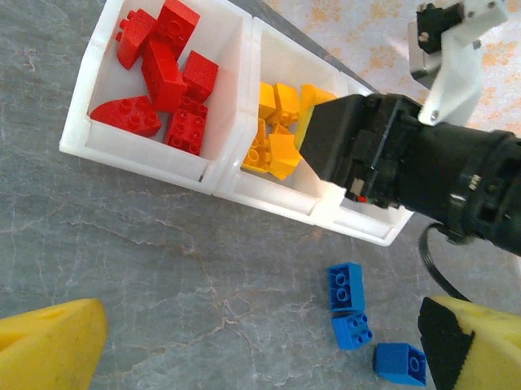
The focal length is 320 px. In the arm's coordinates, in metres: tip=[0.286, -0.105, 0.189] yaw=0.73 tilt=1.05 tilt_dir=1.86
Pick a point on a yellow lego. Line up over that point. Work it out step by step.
Yellow lego: at (286, 114)
Spot straight below the gripper: (113, 335)
Error right in the image ≈ 0.138 m
Error up in the image ≈ 0.236 m
Image right, in the arm's axes = (cos(yaw), sin(yaw)) = (cos(0.73), sin(0.73)) = (0.745, 0.667)
Image up, in the arm's axes = (-sin(yaw), cos(yaw)) = (-0.667, 0.745)
Move = error right * image right + error up * image up = 0.138 * (0.745, 0.667) + 0.236 * (-0.667, 0.745) = (-0.055, 0.268) m
Goal = tip + move = (0.286, -0.105) + (-0.055, 0.268) = (0.231, 0.163) m
Distance to move = sqrt((-0.055)^2 + 0.268^2) = 0.274 m
Lined up before moving (within 0.02 m)? 0.274 >= 0.02, so no
